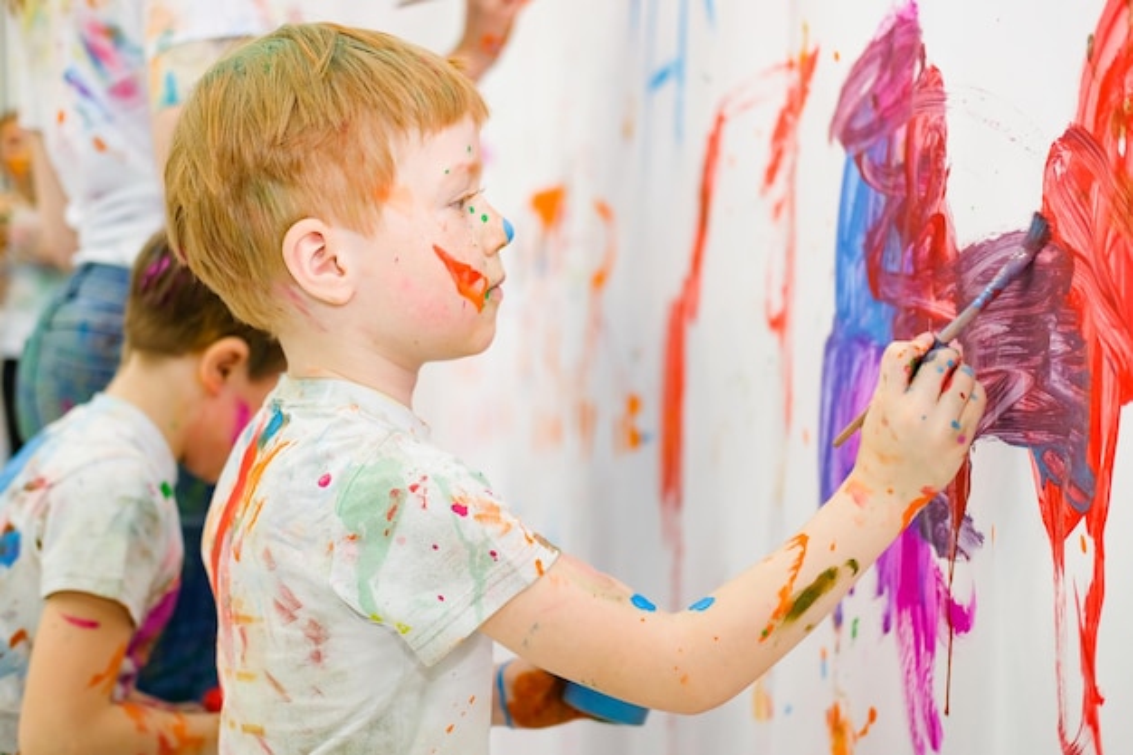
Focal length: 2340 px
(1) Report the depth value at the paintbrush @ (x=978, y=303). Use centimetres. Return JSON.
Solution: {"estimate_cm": 133.5}
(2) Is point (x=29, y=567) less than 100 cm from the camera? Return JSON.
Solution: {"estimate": false}
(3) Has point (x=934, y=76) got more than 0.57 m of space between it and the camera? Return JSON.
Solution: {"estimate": true}
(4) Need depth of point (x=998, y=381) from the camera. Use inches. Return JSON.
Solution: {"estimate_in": 53.6}
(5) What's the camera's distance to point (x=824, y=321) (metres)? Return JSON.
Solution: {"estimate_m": 1.522}
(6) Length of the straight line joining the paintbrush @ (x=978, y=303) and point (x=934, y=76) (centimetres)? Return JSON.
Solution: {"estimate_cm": 15.7}
